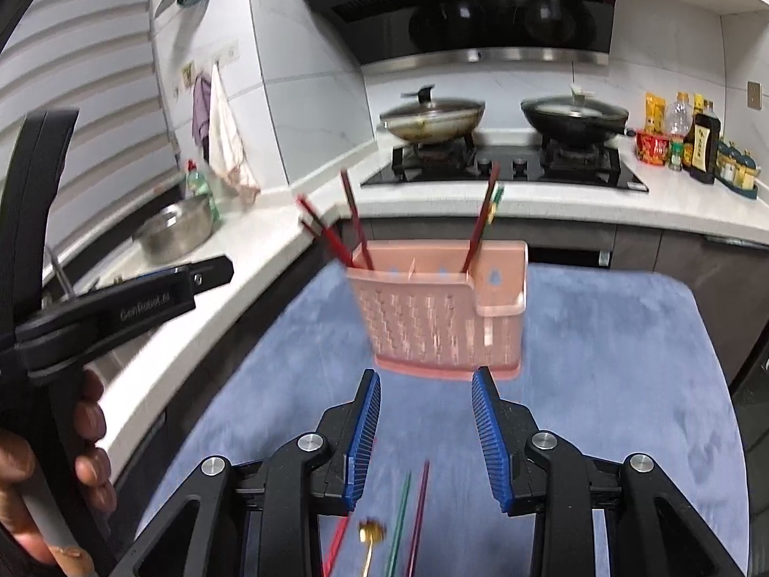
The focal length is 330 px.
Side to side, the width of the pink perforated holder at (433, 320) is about 18 cm.
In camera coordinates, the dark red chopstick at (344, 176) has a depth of 36 cm.
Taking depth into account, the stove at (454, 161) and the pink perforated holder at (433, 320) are 72 cm apart.
